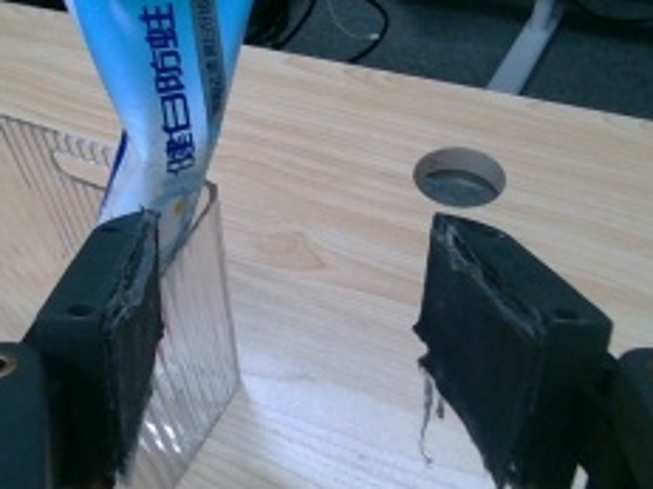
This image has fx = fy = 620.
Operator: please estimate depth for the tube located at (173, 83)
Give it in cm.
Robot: 15.5
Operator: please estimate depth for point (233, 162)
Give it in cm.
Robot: 37.3
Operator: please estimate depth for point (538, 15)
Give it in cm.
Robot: 151.8
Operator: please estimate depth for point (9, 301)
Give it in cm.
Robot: 26.2
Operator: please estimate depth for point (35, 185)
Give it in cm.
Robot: 24.5
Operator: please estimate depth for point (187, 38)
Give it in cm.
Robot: 15.6
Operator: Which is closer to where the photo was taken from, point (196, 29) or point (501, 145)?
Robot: point (196, 29)
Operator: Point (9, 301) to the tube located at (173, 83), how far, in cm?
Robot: 16.4
